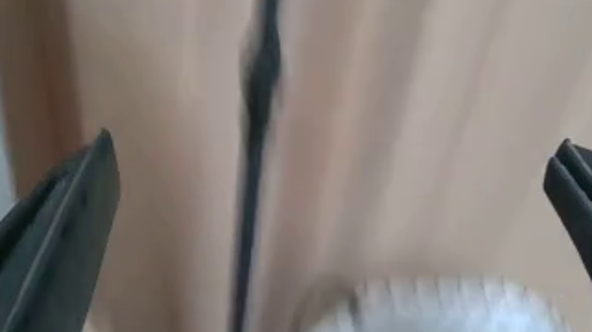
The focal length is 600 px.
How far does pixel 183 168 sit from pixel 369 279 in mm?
317

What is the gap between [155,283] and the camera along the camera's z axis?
2.968ft

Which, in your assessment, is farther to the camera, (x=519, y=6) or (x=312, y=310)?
(x=312, y=310)

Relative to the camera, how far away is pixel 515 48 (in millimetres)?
640

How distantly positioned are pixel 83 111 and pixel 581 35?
0.557 m

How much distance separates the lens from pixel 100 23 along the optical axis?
623 millimetres

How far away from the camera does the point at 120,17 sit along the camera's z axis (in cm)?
61.8

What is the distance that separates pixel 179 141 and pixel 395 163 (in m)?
0.262

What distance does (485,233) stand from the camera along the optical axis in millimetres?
821

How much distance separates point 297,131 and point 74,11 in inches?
10.72

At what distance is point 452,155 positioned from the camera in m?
0.725

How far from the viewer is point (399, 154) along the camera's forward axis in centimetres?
71.7

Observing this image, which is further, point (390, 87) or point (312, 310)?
point (312, 310)

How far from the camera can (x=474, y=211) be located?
791 millimetres

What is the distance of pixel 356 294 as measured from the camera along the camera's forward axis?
0.885 meters

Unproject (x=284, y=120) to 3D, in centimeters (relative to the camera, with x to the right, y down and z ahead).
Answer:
(-1.2, -5.1, 69.5)

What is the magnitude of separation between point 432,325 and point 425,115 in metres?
0.318

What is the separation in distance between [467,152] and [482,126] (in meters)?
0.039

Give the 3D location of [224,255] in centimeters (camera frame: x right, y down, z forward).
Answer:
(-10.2, 12.8, 84.6)

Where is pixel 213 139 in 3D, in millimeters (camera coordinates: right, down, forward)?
(-98, -31, 711)

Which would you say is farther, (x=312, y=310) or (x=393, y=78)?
(x=312, y=310)
